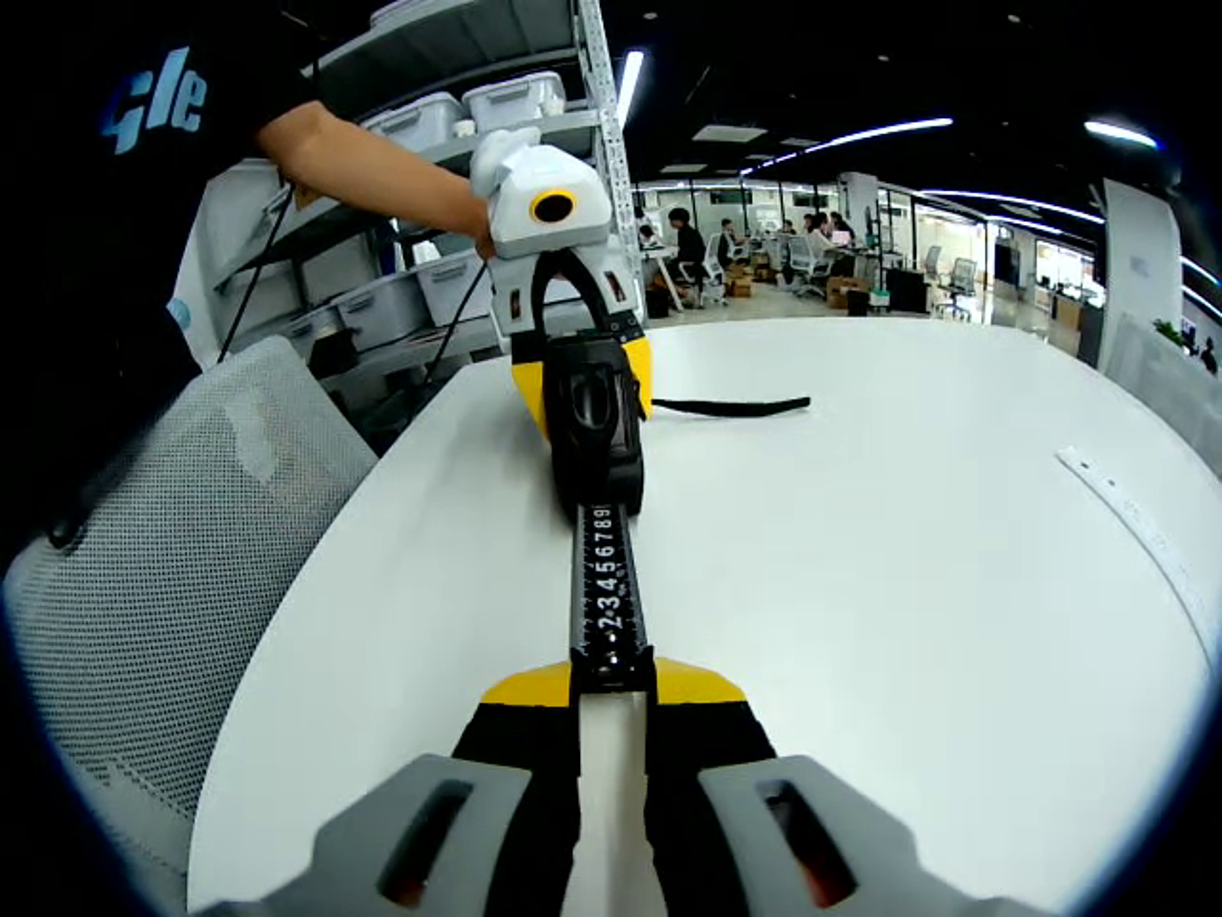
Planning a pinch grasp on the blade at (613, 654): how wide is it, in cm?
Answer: about 2.4 cm
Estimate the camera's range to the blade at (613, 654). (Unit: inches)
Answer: about 4.7 in
